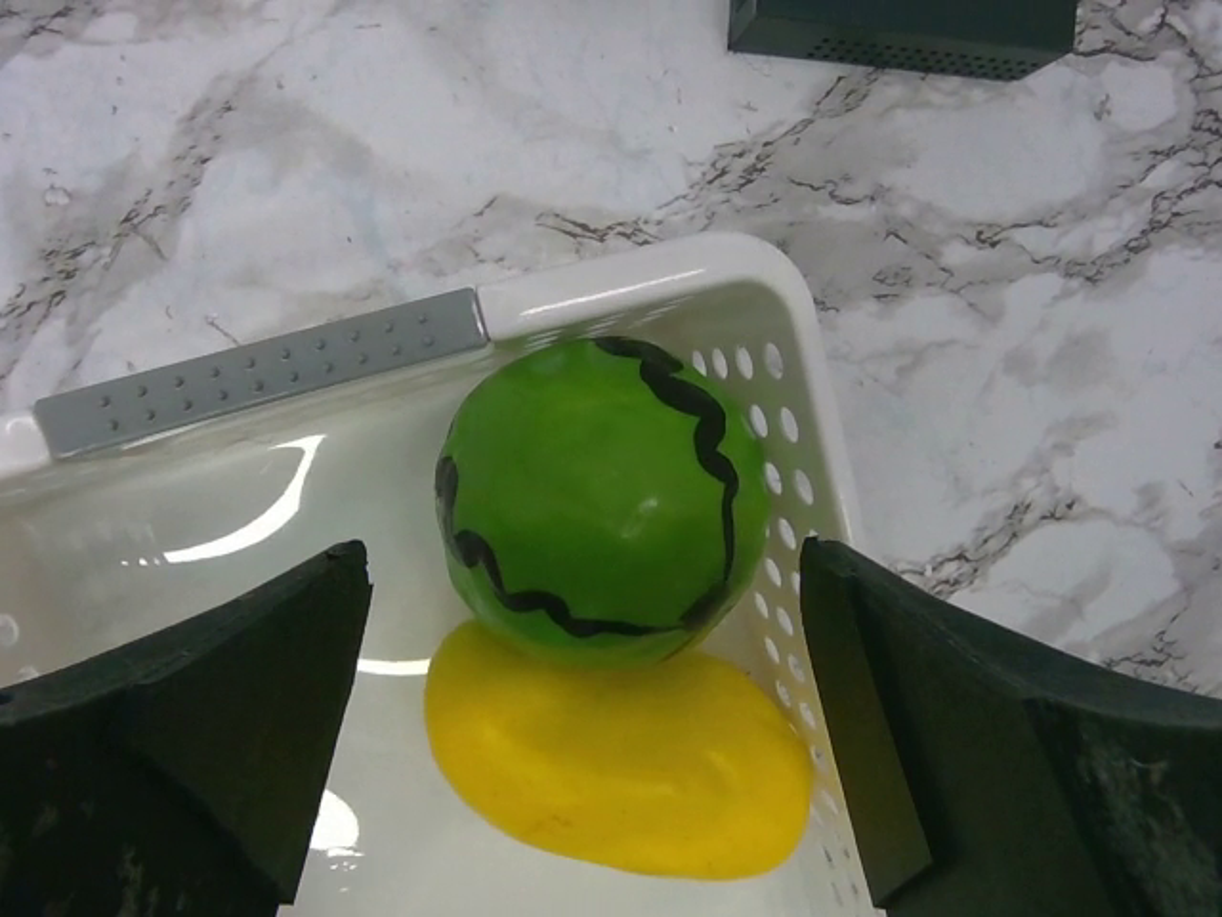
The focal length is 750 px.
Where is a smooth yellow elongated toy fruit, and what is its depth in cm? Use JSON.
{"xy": [621, 765], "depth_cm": 18.8}
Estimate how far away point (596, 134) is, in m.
0.222
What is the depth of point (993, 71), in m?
0.237
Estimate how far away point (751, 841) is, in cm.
20.1
